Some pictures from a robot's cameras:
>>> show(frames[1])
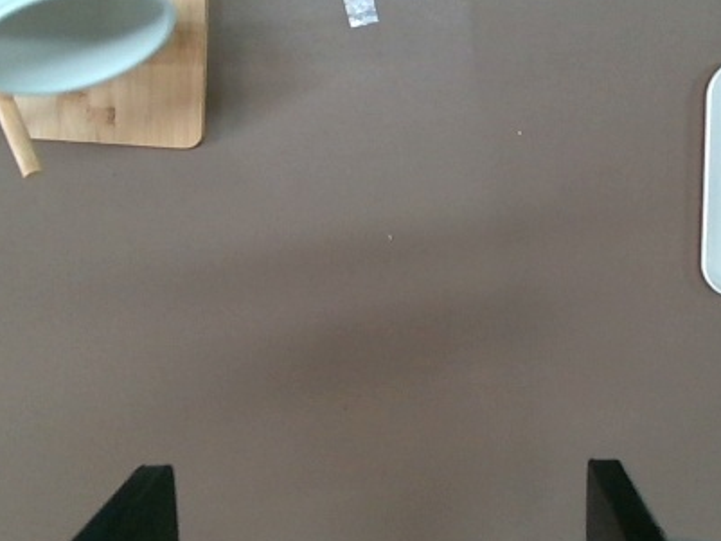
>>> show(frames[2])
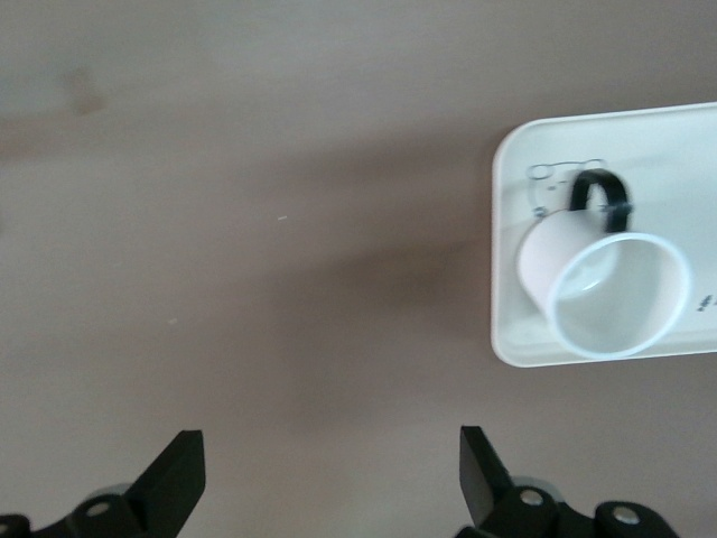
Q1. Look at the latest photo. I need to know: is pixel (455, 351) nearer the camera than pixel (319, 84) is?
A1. no

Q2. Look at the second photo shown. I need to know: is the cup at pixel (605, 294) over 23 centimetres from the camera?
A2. yes

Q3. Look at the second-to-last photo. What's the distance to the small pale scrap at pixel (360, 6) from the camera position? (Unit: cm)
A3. Its depth is about 57 centimetres.

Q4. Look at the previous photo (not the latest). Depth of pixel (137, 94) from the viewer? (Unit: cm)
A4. Estimated at 58 centimetres.

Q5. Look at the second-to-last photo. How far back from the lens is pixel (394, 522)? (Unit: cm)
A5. That's 69 centimetres.

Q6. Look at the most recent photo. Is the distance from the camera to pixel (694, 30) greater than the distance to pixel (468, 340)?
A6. no

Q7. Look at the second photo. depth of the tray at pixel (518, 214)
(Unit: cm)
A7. About 35 centimetres from the camera.

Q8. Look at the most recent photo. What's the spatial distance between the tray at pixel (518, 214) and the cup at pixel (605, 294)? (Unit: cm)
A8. Just about 11 centimetres.

